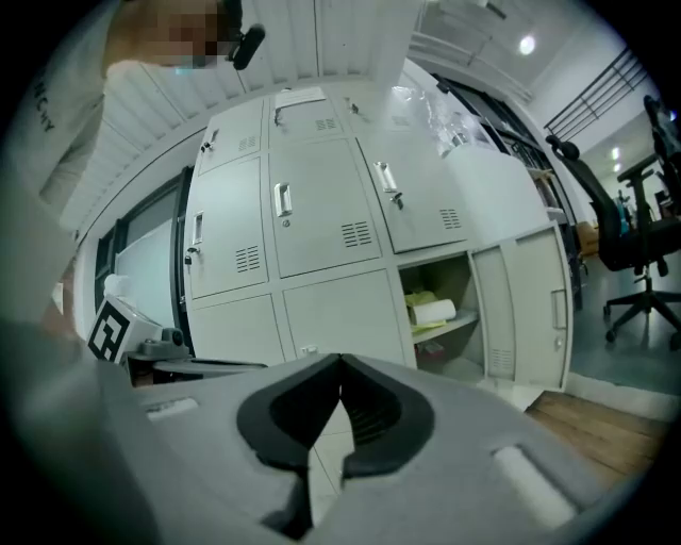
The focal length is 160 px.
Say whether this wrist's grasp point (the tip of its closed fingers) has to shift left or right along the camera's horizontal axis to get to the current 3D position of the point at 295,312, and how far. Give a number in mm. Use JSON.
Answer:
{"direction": "left", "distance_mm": 107}

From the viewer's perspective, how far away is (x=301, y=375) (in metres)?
0.075

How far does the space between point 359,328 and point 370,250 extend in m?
0.194

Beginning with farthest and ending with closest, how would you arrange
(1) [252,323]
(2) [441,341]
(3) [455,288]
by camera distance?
(2) [441,341], (3) [455,288], (1) [252,323]

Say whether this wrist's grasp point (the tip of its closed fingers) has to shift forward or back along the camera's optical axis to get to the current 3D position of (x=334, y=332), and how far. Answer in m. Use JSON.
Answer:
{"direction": "forward", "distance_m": 0.265}

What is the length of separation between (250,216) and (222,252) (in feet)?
0.423

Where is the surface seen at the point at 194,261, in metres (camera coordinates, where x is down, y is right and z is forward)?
(-0.036, -0.447, 0.384)

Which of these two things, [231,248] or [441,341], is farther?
[441,341]

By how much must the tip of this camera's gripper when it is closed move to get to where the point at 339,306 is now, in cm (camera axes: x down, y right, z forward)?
(2.6, 0.1, 27.4)

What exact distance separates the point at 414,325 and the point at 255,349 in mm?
465

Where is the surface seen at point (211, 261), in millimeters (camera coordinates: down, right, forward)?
(-34, -375, 385)

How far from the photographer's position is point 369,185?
0.426 meters

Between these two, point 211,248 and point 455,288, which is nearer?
point 211,248

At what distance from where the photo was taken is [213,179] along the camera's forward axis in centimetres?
42.1

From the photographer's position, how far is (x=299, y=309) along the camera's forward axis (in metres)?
0.377

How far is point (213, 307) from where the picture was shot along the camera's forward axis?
369mm

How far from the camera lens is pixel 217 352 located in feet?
1.155

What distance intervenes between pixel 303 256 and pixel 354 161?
1.098 feet

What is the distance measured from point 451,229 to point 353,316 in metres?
0.376

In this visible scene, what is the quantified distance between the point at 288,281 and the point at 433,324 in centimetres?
44.3

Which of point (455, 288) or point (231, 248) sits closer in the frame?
point (231, 248)

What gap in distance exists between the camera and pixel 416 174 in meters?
0.429

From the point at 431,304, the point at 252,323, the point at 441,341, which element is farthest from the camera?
the point at 441,341

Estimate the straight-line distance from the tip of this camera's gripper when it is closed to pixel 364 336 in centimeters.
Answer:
29.0

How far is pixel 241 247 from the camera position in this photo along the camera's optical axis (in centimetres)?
39.3

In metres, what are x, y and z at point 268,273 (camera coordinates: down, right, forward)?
(-0.001, -0.187, 0.387)

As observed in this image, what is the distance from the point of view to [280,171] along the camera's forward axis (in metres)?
0.426
